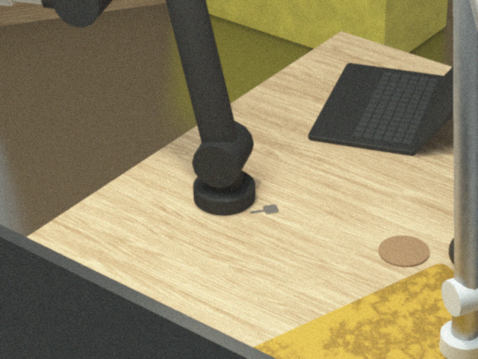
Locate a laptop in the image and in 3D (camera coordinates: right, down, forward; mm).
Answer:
(385,109), at (285, -136, 2635)

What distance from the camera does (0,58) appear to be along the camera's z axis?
418.7cm

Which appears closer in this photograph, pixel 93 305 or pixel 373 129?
pixel 93 305

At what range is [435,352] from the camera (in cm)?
204.1

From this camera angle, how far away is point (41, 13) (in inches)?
172.97

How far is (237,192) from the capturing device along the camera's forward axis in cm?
235.7

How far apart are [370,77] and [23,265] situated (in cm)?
115.4

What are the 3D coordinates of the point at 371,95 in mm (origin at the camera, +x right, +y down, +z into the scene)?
(264, -167, 2683)

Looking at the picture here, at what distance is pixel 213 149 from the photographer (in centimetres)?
229.6

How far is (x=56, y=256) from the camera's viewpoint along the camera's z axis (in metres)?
1.748

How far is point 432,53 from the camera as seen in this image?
164.07 inches

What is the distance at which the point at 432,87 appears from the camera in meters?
2.702

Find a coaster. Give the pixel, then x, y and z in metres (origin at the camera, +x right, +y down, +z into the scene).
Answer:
[404, 251], at (0.276, 0.120, 2.255)

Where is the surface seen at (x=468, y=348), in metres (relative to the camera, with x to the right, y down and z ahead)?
(0.340, 0.249, 1.999)

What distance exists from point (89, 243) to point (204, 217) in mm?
208

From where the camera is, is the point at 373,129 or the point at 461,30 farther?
the point at 373,129

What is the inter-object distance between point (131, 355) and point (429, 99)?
1.138 meters

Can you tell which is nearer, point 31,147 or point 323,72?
point 323,72

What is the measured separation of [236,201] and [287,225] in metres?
0.098
